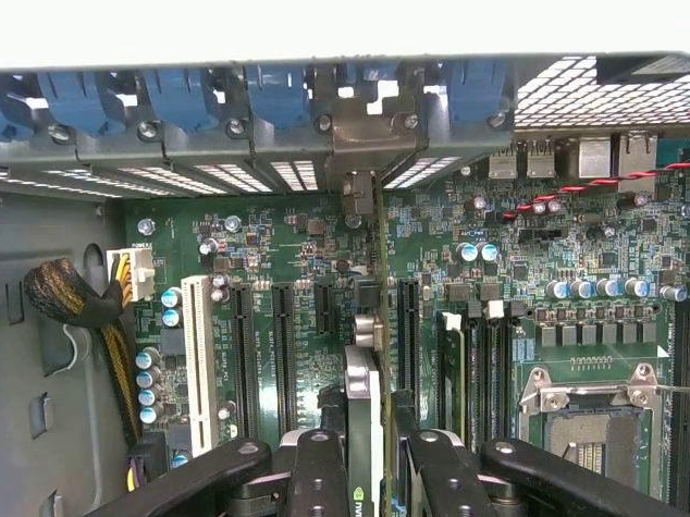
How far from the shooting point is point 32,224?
150 millimetres

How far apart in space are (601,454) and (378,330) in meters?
0.158

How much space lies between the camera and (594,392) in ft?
0.688

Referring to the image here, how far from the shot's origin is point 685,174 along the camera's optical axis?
21.4 cm

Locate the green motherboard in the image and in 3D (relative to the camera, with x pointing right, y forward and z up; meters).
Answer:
(291, 243), at (-0.026, 0.209, 0.007)

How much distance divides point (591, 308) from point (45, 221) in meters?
0.246

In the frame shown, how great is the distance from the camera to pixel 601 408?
0.217 m

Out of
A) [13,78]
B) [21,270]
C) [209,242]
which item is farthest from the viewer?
[209,242]

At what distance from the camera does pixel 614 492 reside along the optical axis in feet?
0.264

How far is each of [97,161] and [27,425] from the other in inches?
4.12

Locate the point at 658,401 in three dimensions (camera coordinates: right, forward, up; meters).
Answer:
(0.163, 0.219, -0.074)

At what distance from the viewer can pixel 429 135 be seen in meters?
0.101

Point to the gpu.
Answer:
(365, 373)

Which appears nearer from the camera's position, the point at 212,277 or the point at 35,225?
the point at 35,225

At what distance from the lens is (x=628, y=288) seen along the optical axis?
21.3 cm

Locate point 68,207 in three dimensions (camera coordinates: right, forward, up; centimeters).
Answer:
(-11.1, 17.0, 2.1)

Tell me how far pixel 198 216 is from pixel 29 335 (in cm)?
8.6

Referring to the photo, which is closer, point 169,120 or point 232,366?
point 169,120

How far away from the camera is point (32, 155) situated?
0.098 metres
